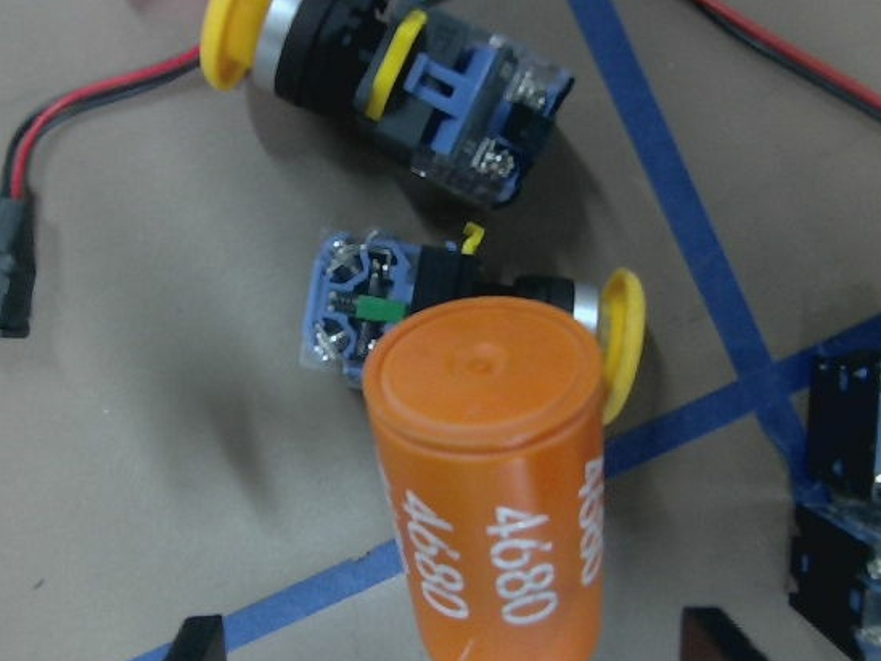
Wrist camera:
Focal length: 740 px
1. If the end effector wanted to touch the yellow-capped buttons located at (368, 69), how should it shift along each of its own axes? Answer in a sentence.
Measured from the fingertips in the gripper's own frame, the yellow-capped buttons located at (368, 69) lie 1.6 cm left, 11.8 cm up and 0.7 cm forward.
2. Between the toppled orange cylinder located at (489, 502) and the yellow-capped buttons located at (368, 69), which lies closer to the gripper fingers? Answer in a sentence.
Relative to the fingertips, the closer of the toppled orange cylinder located at (489, 502) and the yellow-capped buttons located at (368, 69) is the toppled orange cylinder.
